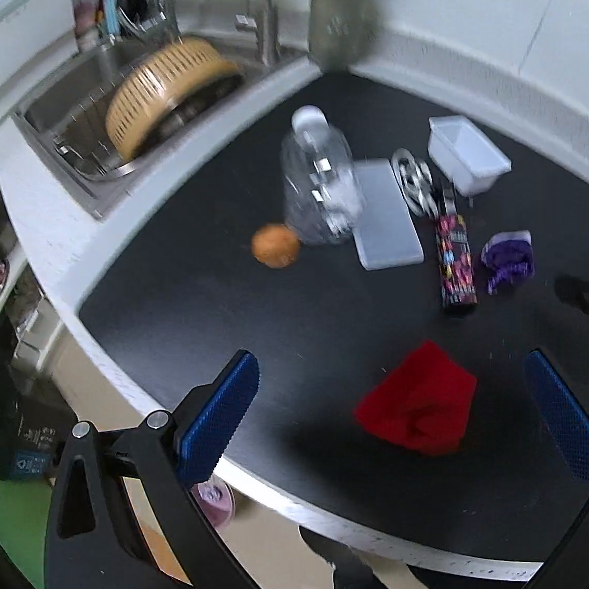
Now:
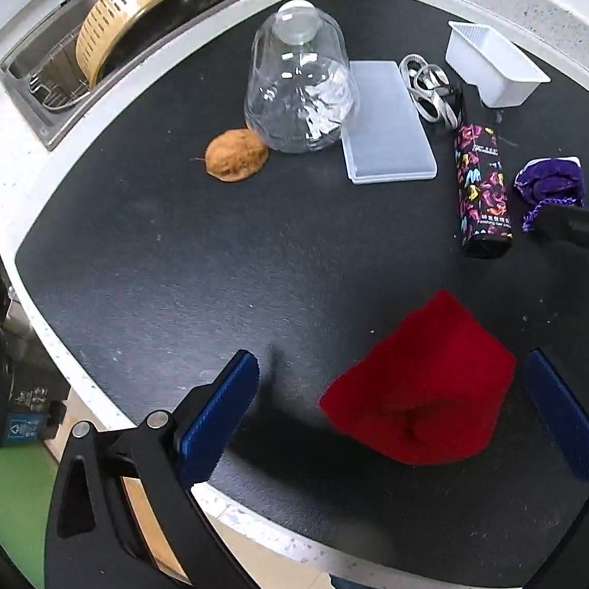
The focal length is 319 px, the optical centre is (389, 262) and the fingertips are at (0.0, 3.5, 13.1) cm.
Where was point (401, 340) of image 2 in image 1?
[404, 371]
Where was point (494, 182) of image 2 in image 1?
[463, 261]
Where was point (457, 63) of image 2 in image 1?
[437, 158]
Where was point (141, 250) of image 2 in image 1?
[205, 315]
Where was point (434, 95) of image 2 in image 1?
[419, 193]
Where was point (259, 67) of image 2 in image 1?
[287, 173]
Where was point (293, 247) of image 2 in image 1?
[325, 315]
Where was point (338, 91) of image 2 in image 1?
[348, 194]
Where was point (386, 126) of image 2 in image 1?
[385, 221]
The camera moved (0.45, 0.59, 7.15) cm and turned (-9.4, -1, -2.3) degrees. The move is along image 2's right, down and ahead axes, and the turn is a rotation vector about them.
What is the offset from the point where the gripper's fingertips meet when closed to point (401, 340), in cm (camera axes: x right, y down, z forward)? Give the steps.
Same point in image 1: (404, 371)
Lens distortion: too large to triangulate
Estimated depth ~ 9.6 cm
Right of the camera = (x - centre x) * depth / focal length = (401 - 389) * 9.6 / 319 = 0.4 cm
Down from the camera = (y - centre y) * depth / focal length = (340 - 262) * 9.6 / 319 = 2.3 cm
From the fingertips = (right, down, depth) - fingertips = (0.4, 2.3, 9.6) - (0.0, 3.5, 13.1) = (0.4, -1.2, -3.5) cm
Would the fingertips close on that exact spot? no
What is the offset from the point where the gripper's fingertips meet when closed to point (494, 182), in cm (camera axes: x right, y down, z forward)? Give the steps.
Same point in image 1: (463, 261)
Lens distortion: too large to triangulate
Estimated depth ~ 15.9 cm
Right of the camera ~ 5.6 cm
Down from the camera ~ -4.2 cm
From the fingertips = (right, down, depth) - fingertips = (5.6, -4.2, 15.9) - (0.0, 3.5, 13.1) = (5.6, -7.7, 2.8) cm
Would the fingertips close on that exact spot? no
